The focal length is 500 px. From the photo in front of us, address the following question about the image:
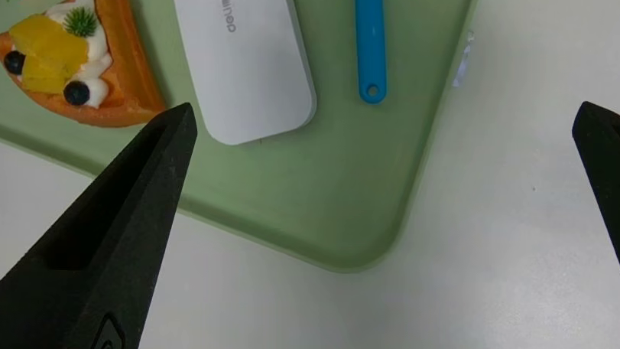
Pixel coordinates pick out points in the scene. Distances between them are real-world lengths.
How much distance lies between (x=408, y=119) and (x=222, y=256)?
135 millimetres

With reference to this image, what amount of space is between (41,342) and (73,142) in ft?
0.938

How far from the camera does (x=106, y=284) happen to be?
3.05 inches

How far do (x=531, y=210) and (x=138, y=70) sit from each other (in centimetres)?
22.4

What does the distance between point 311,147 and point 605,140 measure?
18.9 cm

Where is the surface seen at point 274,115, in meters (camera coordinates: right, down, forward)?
(-0.018, -0.030, 0.257)

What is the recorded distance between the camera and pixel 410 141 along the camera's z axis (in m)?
0.263

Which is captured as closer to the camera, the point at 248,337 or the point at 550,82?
the point at 550,82

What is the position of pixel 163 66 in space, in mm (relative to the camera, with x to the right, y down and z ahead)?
(-88, -66, 302)

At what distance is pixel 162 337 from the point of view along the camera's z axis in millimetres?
315

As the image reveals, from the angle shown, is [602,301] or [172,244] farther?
[172,244]

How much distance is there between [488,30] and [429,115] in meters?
0.053

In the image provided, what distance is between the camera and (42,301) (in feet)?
0.234

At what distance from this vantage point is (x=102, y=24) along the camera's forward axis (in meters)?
0.269

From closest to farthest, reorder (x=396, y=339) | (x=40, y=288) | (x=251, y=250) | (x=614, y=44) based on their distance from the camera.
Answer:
(x=40, y=288), (x=614, y=44), (x=396, y=339), (x=251, y=250)

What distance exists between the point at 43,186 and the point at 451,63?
267mm

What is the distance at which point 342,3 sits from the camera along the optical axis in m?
0.268

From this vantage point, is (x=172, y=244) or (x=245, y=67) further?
(x=172, y=244)

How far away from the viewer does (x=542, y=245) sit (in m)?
0.249

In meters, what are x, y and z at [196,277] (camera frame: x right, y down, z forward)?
(-0.067, 0.061, 0.306)

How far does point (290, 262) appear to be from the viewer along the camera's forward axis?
288mm

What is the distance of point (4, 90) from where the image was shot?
336mm

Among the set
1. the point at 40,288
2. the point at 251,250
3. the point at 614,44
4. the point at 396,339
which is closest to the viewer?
the point at 40,288
